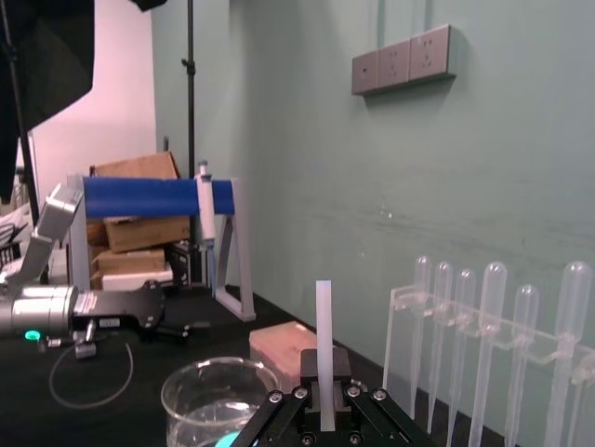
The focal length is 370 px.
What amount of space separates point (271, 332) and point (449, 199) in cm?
44.9

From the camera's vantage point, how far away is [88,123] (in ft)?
7.691

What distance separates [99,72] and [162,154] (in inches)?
41.04

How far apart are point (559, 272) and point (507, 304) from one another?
10.9 cm

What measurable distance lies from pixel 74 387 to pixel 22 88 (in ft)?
3.380

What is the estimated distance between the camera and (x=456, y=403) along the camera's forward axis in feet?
0.993

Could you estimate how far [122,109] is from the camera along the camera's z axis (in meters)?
2.432

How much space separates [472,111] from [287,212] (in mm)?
681

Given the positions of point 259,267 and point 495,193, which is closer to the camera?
point 495,193

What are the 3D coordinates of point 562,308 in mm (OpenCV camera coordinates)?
(169, 51, 234)

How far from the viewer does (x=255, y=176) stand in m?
1.405

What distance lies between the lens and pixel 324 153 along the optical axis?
1.054 m

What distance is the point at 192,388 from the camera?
0.319m

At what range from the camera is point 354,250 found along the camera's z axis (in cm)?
97.8

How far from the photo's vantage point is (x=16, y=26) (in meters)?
1.094

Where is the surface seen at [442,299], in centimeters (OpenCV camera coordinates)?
(11.8, 5.9, 30.7)

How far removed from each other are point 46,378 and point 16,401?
0.051 m

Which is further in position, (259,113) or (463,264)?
(259,113)

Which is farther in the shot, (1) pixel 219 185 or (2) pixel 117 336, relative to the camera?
(1) pixel 219 185

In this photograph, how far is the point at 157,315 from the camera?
0.423 metres

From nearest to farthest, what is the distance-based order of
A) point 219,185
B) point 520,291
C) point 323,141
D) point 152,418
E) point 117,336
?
point 520,291, point 152,418, point 117,336, point 219,185, point 323,141

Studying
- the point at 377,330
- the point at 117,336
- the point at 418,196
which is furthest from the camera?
the point at 377,330

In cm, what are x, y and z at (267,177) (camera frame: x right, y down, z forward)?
(-12.3, -18.9, 133.1)
